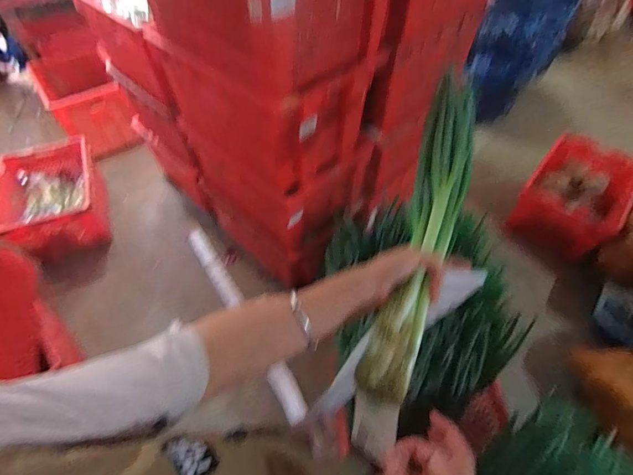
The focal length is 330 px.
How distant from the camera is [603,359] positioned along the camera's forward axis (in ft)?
4.106

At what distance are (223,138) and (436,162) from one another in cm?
81.9

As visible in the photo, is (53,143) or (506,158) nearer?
(53,143)

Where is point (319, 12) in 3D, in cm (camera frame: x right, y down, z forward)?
(0.7, -50.0, 72.8)

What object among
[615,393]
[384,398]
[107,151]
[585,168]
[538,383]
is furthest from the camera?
[107,151]

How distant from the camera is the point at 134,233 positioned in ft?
6.487

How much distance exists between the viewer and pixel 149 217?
2016 millimetres

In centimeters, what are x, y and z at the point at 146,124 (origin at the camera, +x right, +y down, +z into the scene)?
(-93.6, -62.2, 179.8)

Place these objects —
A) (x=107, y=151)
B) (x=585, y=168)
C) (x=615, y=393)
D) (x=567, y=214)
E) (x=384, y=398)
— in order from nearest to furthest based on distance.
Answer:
(x=384, y=398) < (x=615, y=393) < (x=567, y=214) < (x=585, y=168) < (x=107, y=151)

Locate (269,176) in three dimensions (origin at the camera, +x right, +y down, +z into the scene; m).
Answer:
(-0.155, -0.201, 1.087)

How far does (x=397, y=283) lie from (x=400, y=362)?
0.086 metres

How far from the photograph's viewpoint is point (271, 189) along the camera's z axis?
1142 millimetres

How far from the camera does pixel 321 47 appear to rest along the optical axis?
2.558ft

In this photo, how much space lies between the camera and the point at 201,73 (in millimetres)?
904

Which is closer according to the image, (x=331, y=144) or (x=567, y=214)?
(x=331, y=144)

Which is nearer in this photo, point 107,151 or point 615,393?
point 615,393

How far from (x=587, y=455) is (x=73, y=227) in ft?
7.462

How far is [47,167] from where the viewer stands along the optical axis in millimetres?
1942

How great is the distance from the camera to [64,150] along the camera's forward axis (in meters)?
1.972

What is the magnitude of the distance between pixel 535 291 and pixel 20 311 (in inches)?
71.79

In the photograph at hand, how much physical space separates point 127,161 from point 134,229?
565mm

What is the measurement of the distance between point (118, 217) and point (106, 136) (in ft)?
2.188

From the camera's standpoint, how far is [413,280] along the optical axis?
0.375 m
